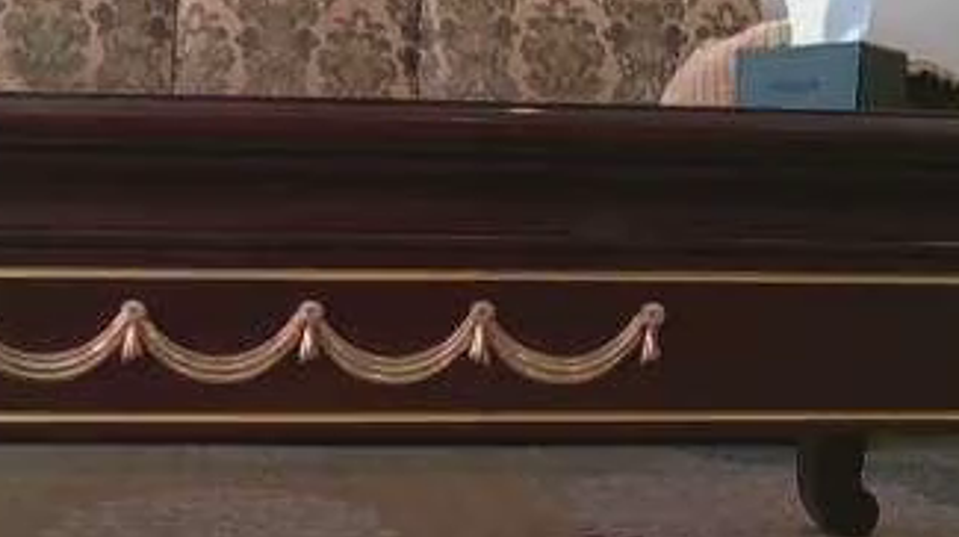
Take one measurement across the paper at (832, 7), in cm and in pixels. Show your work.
True size ≈ 8.1 cm
Edge pixels: (786, 7), (871, 7)
Apparent size = 871 - 786 = 85 px
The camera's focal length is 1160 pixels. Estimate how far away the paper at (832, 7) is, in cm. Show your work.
Depth = focal length · true size / apparent size = 1160 · 8.1 / 85 = 110.5 cm
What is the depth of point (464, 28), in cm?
246.8
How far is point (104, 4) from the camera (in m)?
2.438
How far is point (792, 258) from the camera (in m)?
0.733
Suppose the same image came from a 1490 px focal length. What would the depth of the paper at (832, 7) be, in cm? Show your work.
Depth = focal length · true size / apparent size = 1490 · 8.1 / 85 = 142.0 cm
